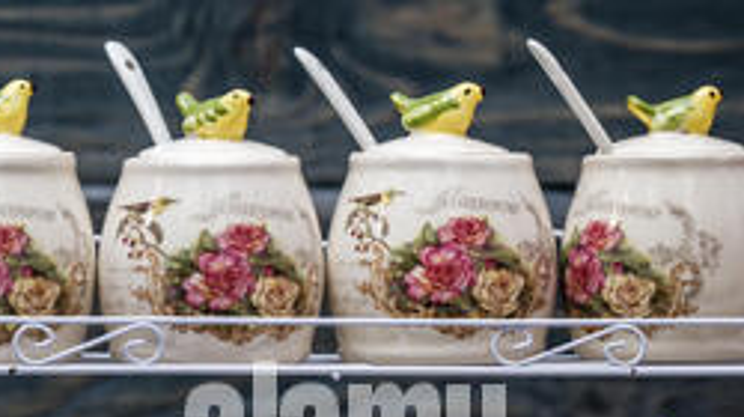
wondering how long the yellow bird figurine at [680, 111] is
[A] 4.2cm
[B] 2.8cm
[B] 2.8cm
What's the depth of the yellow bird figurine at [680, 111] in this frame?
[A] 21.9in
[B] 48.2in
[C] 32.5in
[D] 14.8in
[B] 48.2in
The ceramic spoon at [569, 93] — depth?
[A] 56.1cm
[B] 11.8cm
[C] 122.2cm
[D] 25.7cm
[C] 122.2cm
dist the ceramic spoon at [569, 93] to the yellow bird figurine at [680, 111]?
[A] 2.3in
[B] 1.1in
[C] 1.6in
[C] 1.6in
